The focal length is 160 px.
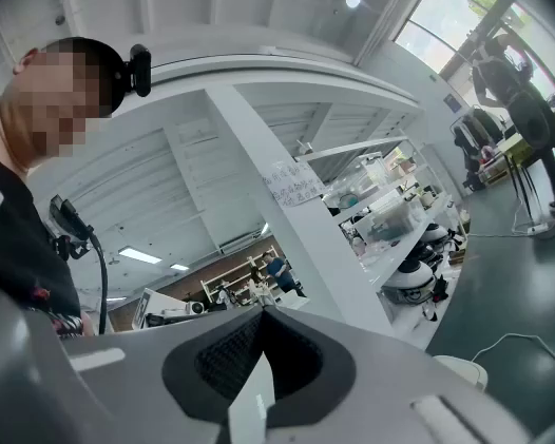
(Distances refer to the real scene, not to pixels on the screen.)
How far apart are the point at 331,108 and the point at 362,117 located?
5.262 feet

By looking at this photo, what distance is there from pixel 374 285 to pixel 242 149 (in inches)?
40.84

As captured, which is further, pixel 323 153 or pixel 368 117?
pixel 368 117

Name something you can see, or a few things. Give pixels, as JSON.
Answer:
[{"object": "bin", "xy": [453, 368]}]

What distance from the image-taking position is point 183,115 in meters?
1.07

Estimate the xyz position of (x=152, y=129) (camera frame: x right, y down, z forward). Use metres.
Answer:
(-1.003, -0.779, 1.002)

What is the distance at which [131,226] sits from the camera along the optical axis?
209.5cm

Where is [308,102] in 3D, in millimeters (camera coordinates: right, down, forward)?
(456, -1693, 1998)

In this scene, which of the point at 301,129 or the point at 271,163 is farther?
the point at 301,129

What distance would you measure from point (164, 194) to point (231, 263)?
9.463 feet

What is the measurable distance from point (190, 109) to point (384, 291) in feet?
7.16

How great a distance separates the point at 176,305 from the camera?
0.667 feet

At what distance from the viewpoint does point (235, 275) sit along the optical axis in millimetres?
4302

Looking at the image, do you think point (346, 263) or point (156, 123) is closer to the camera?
point (346, 263)

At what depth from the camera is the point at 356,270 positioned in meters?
0.69

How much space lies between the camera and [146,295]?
0.18 m

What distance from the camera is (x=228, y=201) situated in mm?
3212

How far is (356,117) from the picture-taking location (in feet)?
9.48
